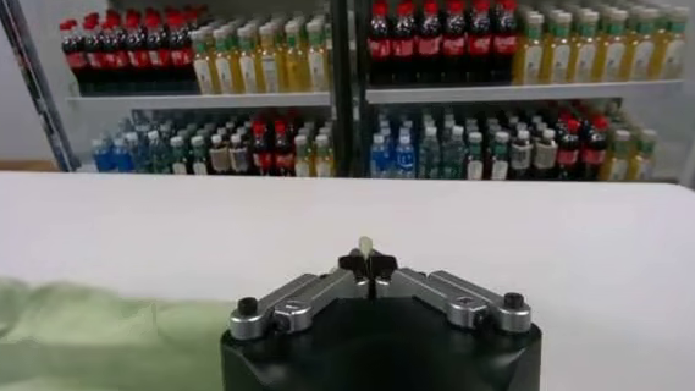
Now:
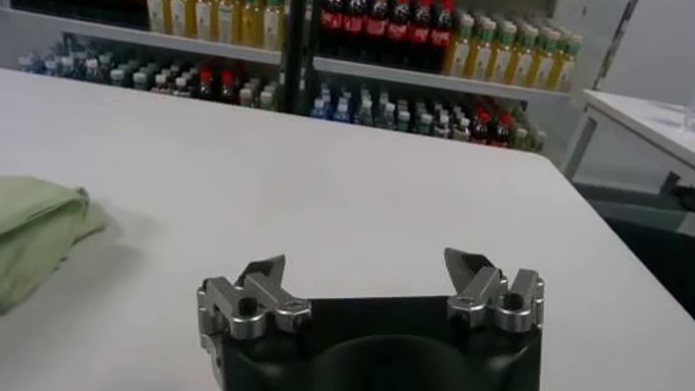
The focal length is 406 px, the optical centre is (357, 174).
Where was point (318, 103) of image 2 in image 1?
[377, 138]
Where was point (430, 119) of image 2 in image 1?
[506, 136]
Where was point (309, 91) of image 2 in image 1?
[367, 123]
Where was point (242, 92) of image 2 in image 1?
[297, 139]
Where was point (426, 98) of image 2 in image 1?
[499, 112]
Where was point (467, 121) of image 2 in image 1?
[551, 132]
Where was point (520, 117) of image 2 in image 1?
[618, 116]
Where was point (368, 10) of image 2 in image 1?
[417, 29]
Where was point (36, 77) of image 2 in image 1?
[66, 177]
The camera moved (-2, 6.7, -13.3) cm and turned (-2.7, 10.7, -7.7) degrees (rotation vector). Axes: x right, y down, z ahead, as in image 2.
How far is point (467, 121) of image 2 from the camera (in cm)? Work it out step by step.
Same point in image 1: (551, 132)
Lens distortion: small
Corrected for the turn = (551, 132) rotated by (2.7, -10.7, 7.7) degrees = (470, 136)
Parallax in y = 136 − 121 = 15 px
Pixels from centre = 136 − 174 = -38 px
Depth = (focal length × move down − pixels from centre × move ahead) ÷ parallax = (406 × 6.7 − (-38) × (-13.3)) ÷ 15 = (2720.2 − 505.4) ÷ 15 = 2214.8 ÷ 15 = 147.7 cm
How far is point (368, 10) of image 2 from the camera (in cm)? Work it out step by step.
Same point in image 1: (417, 29)
Lens distortion: small
Corrected for the turn = (417, 29) rotated by (2.7, -10.7, 7.7) degrees = (362, 14)
Parallax in x = 362 − 368 = -6 px, too small to triangulate
Depth ≈ 131.7 cm
